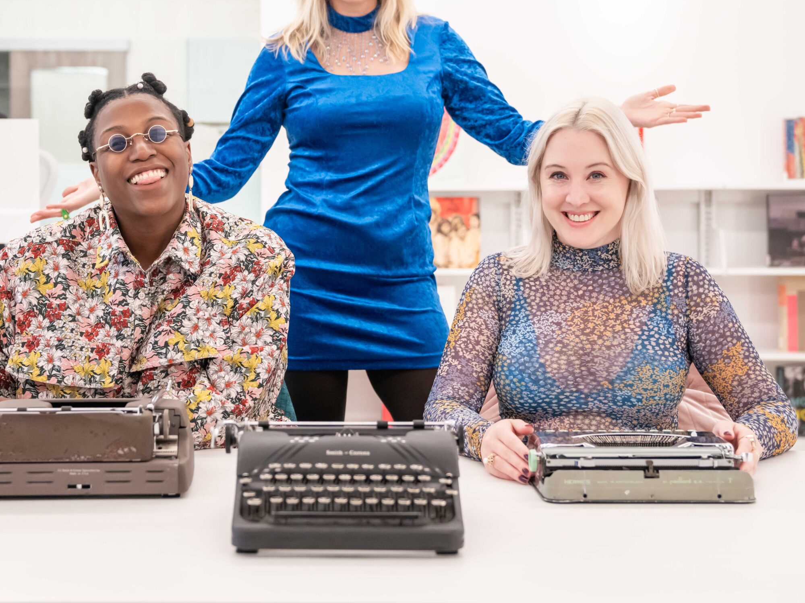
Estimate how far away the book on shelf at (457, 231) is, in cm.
425.0
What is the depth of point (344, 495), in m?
1.116
